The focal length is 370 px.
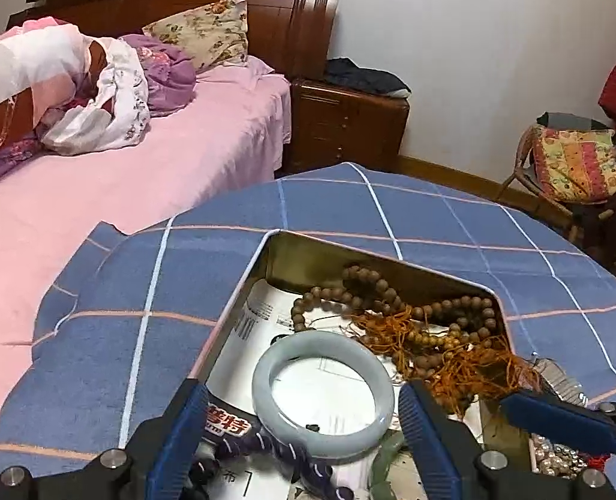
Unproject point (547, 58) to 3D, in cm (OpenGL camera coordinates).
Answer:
(134.7, 113.5, -157.2)

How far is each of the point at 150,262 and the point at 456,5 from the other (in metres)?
2.027

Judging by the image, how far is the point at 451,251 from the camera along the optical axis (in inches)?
12.17

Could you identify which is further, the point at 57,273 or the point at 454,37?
the point at 454,37

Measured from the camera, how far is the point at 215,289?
219mm

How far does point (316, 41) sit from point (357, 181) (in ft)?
4.714

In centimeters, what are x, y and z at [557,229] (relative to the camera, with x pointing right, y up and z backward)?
(98.8, 10.7, -122.8)

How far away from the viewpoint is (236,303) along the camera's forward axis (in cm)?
16.9

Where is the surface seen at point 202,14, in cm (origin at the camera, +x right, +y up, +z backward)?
(-45.3, 106.2, -135.2)

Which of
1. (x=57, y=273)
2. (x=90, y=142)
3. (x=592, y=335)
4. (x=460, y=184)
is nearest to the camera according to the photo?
(x=592, y=335)

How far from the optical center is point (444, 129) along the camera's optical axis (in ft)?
6.338

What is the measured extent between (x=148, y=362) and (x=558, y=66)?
2.375m

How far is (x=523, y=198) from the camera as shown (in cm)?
169.2

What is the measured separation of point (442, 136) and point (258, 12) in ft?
3.918

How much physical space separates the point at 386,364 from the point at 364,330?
0.027 metres

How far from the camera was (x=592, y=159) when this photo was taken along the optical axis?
43.73 inches

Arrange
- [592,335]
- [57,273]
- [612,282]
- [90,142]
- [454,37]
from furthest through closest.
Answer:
1. [454,37]
2. [90,142]
3. [57,273]
4. [612,282]
5. [592,335]

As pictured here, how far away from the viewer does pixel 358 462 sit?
0.150 meters

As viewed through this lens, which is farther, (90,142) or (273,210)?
(90,142)

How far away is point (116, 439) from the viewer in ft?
0.435

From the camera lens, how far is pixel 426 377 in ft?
0.600

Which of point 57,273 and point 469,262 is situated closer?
point 469,262

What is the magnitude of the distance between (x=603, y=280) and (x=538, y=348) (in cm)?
19.4
